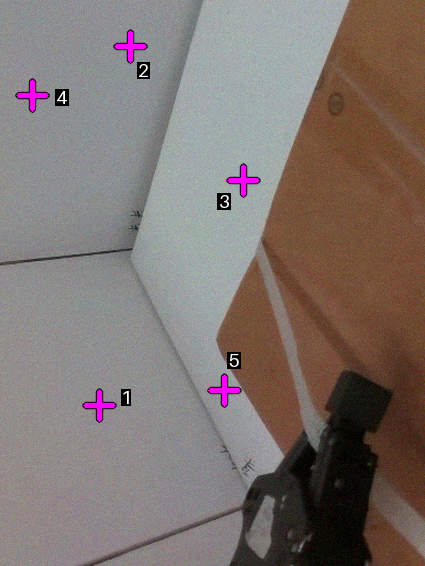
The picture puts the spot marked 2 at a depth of 0.743 meters.
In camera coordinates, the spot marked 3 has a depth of 0.693 meters.
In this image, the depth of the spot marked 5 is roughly 0.800 meters.
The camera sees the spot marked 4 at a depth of 0.738 meters.
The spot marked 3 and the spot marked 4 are 0.253 meters apart.
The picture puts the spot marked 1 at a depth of 0.816 meters.
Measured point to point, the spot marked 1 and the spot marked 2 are 0.420 meters apart.
